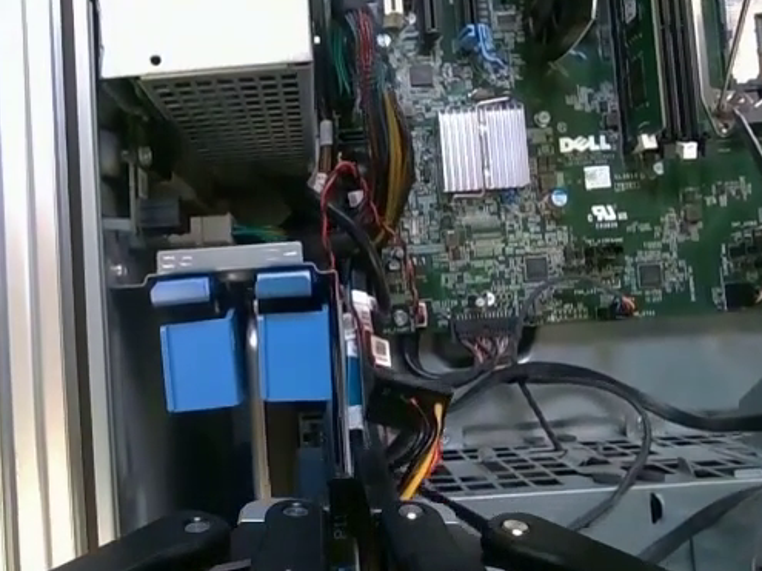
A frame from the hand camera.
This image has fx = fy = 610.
Width-wise, the small silver heatsink near x=482, y=136 comes in at 4.4 centimetres.
Seen from the camera, the small silver heatsink near x=482, y=136 lies at a depth of 31.2 centimetres.
A straight line from the small silver heatsink near x=482, y=136 to the green motherboard near x=681, y=233 would be 11.6 centimetres long.
